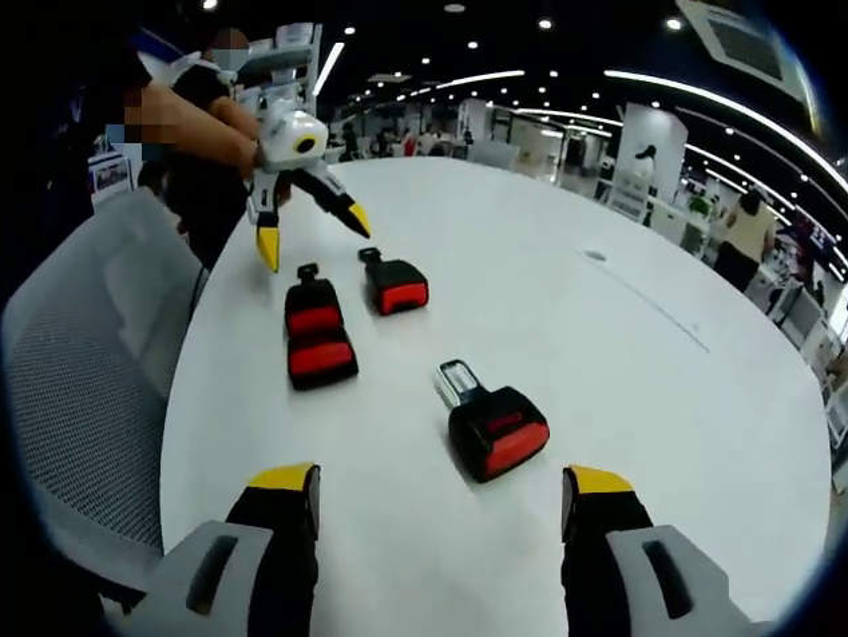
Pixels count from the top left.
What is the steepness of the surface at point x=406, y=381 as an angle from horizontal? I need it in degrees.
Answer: 0
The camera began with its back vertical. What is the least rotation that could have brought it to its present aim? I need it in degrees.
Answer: 37
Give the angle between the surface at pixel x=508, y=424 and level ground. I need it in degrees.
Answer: 11
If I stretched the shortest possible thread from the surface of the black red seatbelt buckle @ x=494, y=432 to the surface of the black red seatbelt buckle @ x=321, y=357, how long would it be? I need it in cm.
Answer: 5.8
